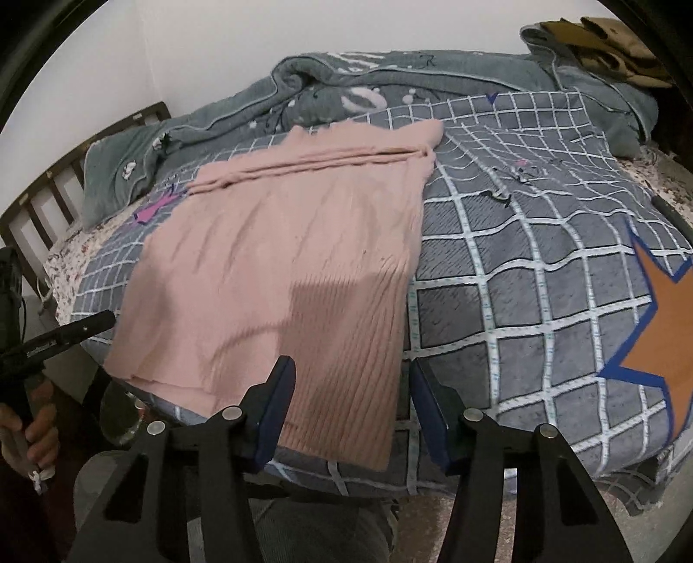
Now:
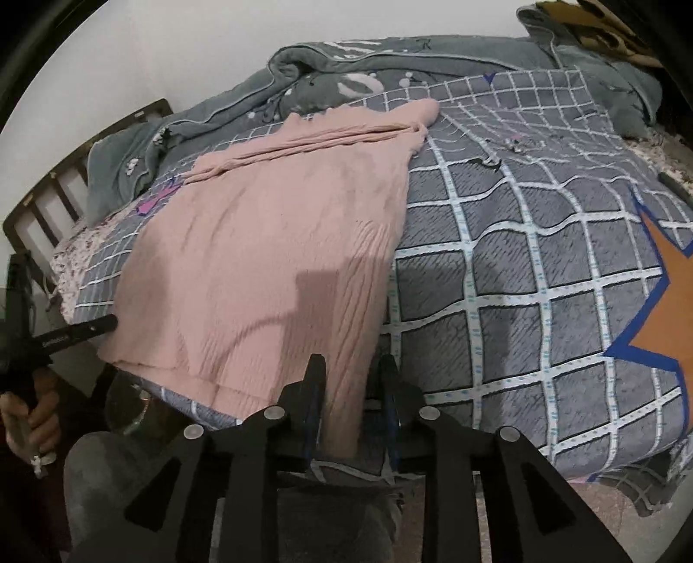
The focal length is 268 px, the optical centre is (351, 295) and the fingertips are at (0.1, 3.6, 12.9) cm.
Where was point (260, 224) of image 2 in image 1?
[270, 244]
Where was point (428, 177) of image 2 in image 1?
[442, 209]
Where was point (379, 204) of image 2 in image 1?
[394, 233]
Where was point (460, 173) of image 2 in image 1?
[473, 206]
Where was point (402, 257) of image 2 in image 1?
[422, 289]
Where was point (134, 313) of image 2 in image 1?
[141, 328]
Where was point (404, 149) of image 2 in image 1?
[416, 175]
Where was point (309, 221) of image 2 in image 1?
[321, 244]
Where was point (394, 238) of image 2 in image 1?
[411, 267]
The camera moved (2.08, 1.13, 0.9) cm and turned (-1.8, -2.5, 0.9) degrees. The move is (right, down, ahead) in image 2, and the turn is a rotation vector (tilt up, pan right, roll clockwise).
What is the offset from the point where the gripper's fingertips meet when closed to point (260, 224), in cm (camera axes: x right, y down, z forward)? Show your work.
Match in image 1: (270, 244)
Lens distortion: too large to triangulate
Estimated depth: about 17.8 cm
Right of the camera: about -6.5 cm
Down from the camera: about -5.0 cm
Offset = (right, down, depth) - fingertips = (-6.5, -5.0, 17.8) - (0.1, 3.6, 12.9) = (-6.6, -8.6, 4.9) cm
Would closing now pinch that exact spot? no
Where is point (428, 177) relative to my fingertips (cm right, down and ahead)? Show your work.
Match in image 1: (442, 209)
Lens distortion: large, but it mostly cancels out here
Corrected for the turn = (442, 209) rotated by (1.8, 2.5, -0.9) degrees = (455, 197)
Parallax in x = 455 - 428 = 27 px
Pixels from centre = 455 - 351 = 104 px
Depth = (focal length * move right - pixels from centre * move ahead) / parallax = (268 * 2.08 - 104 * 0.9) / 27 = (557.44 - 93.6) / 27 = 463.84 / 27 = 17.2 cm
Right of the camera: about 5.4 cm
Down from the camera: about -8.4 cm
Offset = (right, down, depth) - fingertips = (5.4, -8.4, 17.2) - (0.1, 3.6, 12.9) = (5.3, -12.0, 4.3) cm
Would closing now pinch that exact spot? no
